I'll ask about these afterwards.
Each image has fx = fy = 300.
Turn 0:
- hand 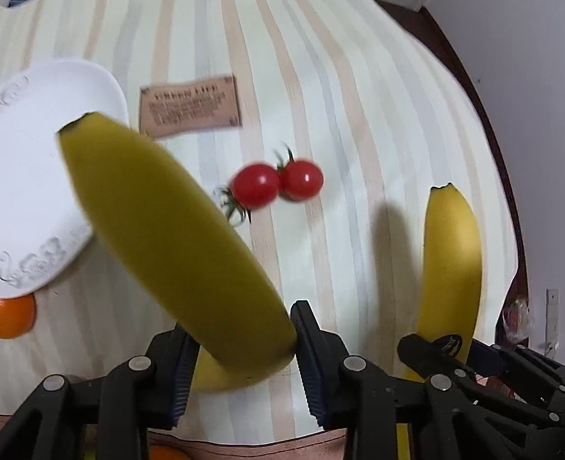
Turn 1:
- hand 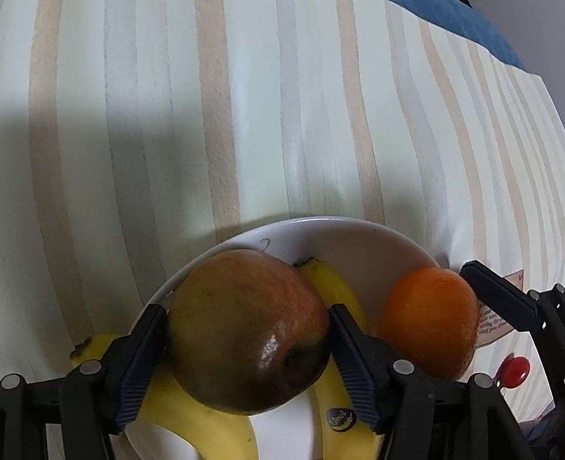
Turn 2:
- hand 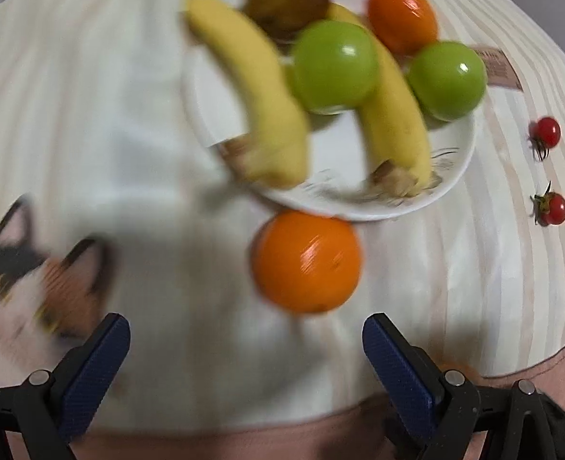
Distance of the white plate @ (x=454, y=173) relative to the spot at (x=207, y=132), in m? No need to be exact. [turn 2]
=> 0.16
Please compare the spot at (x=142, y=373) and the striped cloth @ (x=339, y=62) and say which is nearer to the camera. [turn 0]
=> spot at (x=142, y=373)
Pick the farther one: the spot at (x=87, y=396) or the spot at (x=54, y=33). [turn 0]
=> spot at (x=54, y=33)
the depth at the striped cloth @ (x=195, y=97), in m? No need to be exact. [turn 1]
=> 0.12
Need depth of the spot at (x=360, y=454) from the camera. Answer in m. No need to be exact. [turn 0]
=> 0.05
